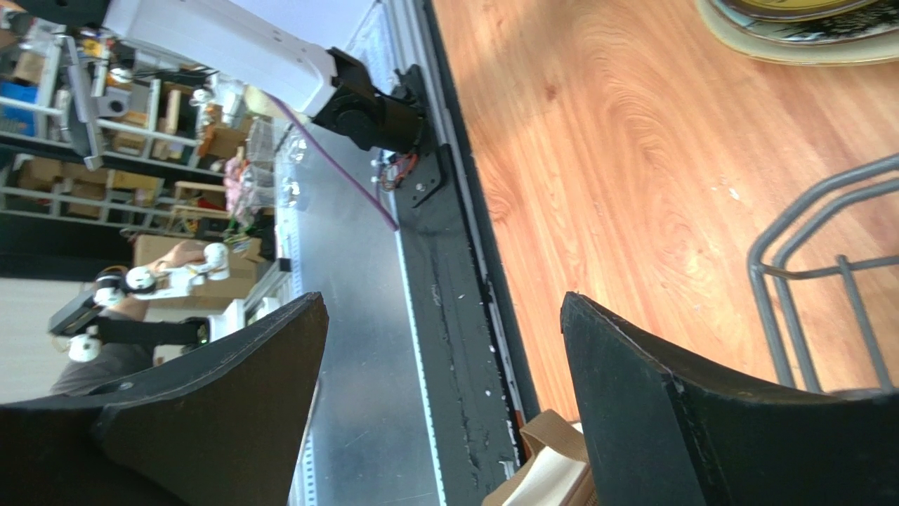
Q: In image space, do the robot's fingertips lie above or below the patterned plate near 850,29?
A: below
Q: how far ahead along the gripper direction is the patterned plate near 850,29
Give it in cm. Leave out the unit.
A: 15.7
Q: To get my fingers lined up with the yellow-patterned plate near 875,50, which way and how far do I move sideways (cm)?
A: 21.8 right
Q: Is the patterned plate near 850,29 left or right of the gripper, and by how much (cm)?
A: 21.2 right
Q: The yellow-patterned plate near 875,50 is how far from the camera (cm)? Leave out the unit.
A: 22.7
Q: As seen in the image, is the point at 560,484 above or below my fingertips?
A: below
